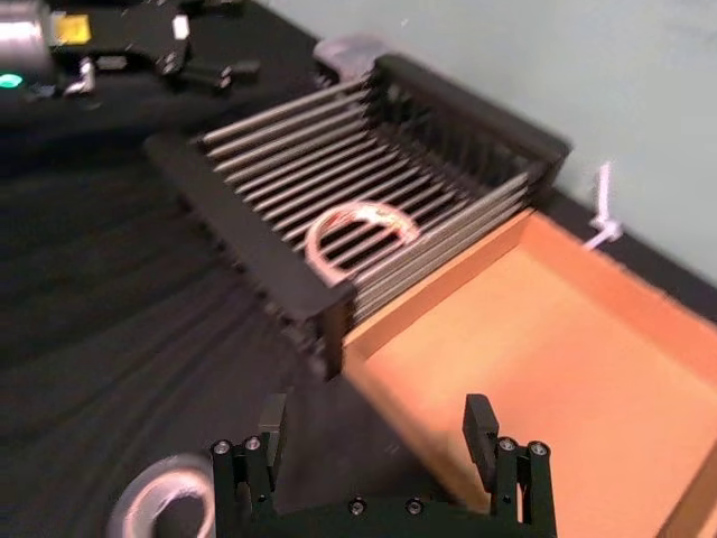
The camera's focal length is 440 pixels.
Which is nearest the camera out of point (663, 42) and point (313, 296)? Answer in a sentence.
Point (663, 42) and point (313, 296) differ in depth, and the closer of them is point (313, 296).

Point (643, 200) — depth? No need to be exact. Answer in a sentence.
The estimated depth of point (643, 200) from the camera is 15 in.

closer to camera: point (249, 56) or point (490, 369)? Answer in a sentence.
In this photo, of point (249, 56) and point (490, 369), the one closer to the camera is point (490, 369).

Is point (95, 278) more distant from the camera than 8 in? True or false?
true

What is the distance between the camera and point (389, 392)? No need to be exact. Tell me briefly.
The photo places point (389, 392) at a depth of 10 in.

